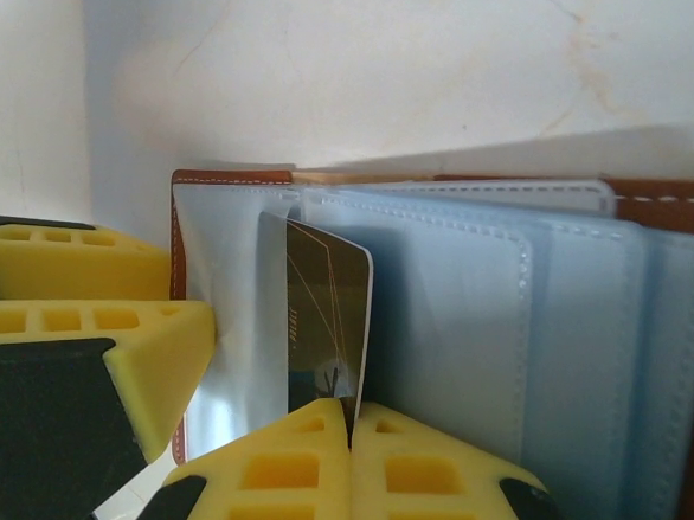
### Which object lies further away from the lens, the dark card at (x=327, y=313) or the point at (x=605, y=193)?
The dark card at (x=327, y=313).

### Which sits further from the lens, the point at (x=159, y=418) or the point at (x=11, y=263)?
The point at (x=11, y=263) sits farther back.

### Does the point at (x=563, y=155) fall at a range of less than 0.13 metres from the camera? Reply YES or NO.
YES.

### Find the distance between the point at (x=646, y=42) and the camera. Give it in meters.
0.062 metres.

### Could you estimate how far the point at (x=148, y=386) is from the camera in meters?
It's 0.109 metres away.

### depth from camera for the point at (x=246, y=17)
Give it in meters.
Roughly 0.124 metres.

